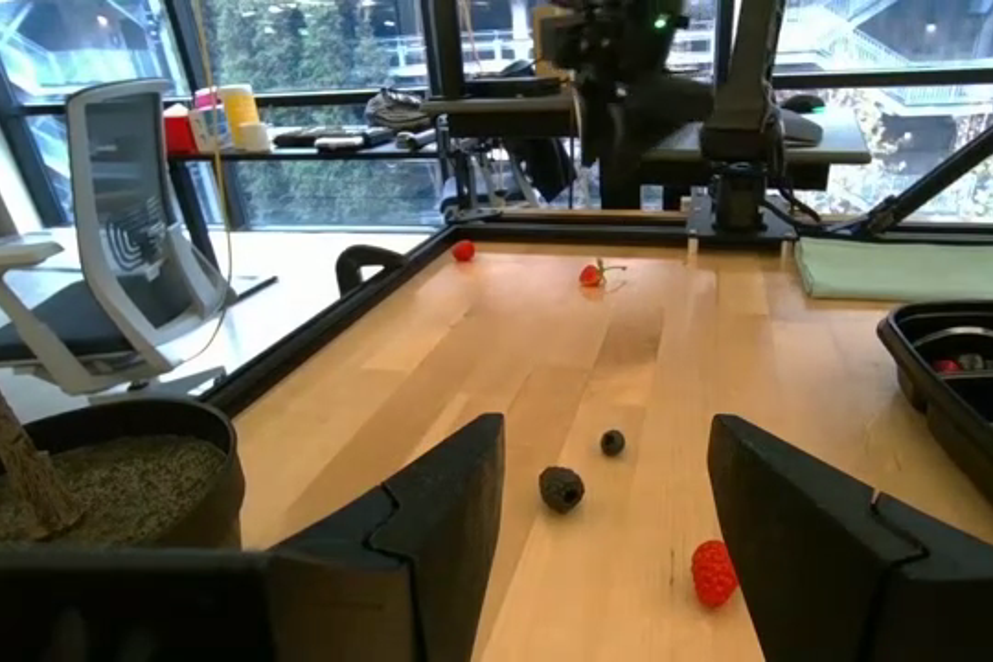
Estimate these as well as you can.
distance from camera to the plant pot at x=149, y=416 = 26.7 cm.
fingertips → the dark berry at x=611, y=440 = 28.8 cm.
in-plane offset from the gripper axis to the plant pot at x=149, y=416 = 19.5 cm to the left / 6.9 cm down.
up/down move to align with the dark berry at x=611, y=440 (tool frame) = 14.2 cm down.
